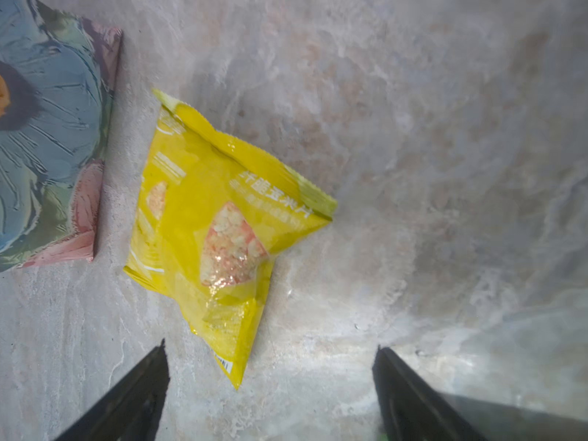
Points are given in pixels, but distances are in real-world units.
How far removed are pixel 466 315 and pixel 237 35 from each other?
203mm

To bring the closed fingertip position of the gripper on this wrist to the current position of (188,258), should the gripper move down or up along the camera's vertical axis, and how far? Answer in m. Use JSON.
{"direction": "up", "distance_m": 0.032}

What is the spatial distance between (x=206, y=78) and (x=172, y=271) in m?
0.13

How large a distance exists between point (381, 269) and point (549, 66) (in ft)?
0.35

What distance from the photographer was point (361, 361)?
0.15m

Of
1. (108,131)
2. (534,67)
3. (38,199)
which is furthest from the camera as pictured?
(108,131)

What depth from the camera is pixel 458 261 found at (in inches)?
5.11

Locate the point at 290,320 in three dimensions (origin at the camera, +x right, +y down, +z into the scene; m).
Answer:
(-0.003, 0.062, 0.164)

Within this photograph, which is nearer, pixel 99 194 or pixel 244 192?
pixel 244 192

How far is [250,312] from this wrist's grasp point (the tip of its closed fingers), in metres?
0.05

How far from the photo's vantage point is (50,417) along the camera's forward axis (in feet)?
0.97

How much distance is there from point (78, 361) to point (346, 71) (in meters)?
0.38

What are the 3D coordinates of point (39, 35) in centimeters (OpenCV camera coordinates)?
(-15.2, -10.4, 13.4)

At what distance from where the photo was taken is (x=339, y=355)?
0.507 ft

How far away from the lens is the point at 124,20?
0.20 metres

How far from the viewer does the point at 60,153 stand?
0.16m

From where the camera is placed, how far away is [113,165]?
0.22 metres

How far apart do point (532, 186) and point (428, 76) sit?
0.215 ft

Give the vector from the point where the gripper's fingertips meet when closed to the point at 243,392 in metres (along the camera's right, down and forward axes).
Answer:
(-0.028, 0.070, 0.088)

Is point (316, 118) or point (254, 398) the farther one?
point (254, 398)

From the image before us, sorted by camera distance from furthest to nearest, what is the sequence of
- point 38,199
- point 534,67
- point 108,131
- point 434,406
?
point 108,131
point 38,199
point 534,67
point 434,406

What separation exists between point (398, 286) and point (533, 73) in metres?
0.10

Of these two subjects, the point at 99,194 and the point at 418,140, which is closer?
the point at 418,140

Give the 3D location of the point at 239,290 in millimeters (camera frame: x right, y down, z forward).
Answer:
(-29, 34, 125)

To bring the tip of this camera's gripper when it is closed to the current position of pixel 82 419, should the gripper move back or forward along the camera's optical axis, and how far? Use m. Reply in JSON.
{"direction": "back", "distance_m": 0.037}

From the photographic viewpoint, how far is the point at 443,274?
0.434 ft

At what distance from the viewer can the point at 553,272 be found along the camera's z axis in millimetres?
119
